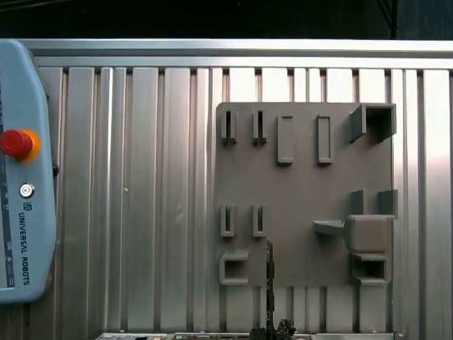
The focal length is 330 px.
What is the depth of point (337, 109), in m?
0.393
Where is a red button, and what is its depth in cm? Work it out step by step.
Pixel: (14, 142)
Opposite edges: (12, 157), (19, 131)
Size in the image = √((19 - 12)² + (157 - 131)²) = 27 px
Real size ≈ 2.8 cm
Depth = focal length × real size / size in the image = 330 × 2.8 / 27 = 34.2 cm
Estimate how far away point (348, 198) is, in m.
0.389
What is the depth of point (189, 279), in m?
0.393
